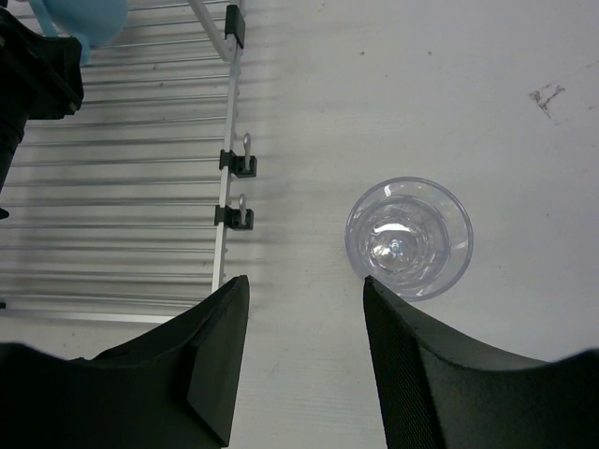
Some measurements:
Operator: If the gripper's shell got scuffed by the light blue cup at (92,21), which side, left or right in the camera's view, would the scuff least likely be on?
Robot: right
Operator: Sliding the light blue cup at (92,21) straight sideways out of the frame, which way is the shorter trip, left or right?
Robot: left
